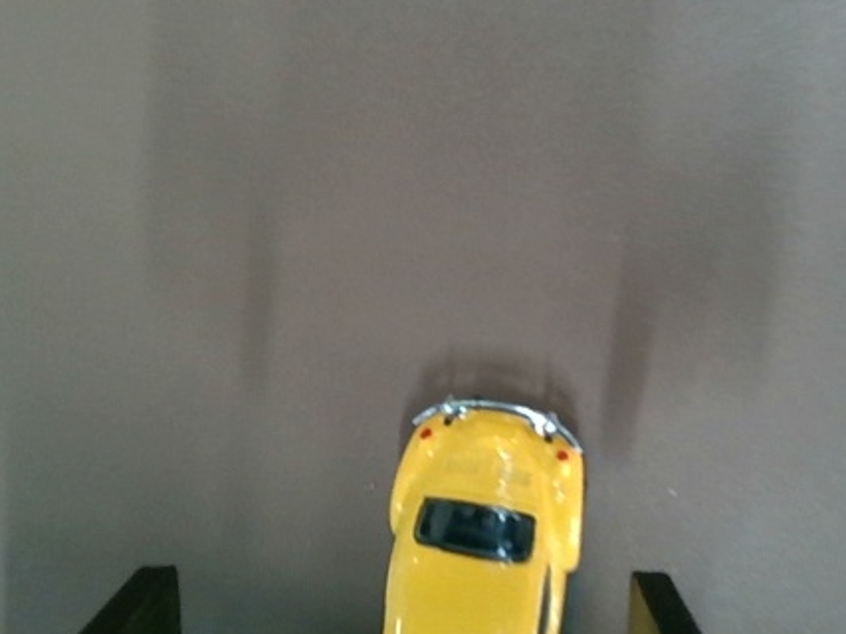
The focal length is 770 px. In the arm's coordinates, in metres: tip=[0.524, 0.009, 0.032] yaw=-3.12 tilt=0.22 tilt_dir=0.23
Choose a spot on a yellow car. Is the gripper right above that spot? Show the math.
Yellow car: pixel (490, 480)
Going straight down, the gripper lands at: (420, 574)
Gap right in the image ≈ 0.014 m
Gap up in the image ≈ 0.020 m
Image right, in the arm's axes = (cos(yaw), sin(yaw)) = (cos(-3.12), sin(-3.12)) = (-1.000, -0.022)
Image up, in the arm's axes = (-sin(yaw), cos(yaw)) = (0.022, -1.000)
Move = gap right * image right + gap up * image up = 0.014 * (-1.000, -0.022) + 0.020 * (0.022, -1.000) = (-0.014, -0.020) m
Target = tip + move = (0.524, 0.009) + (-0.014, -0.020) = (0.510, -0.011) m
Length of the move = sqrt((-0.014)^2 + (-0.020)^2) = 0.024 m
Lined up (within 0.02 m)? 0.024 >= 0.02, so no
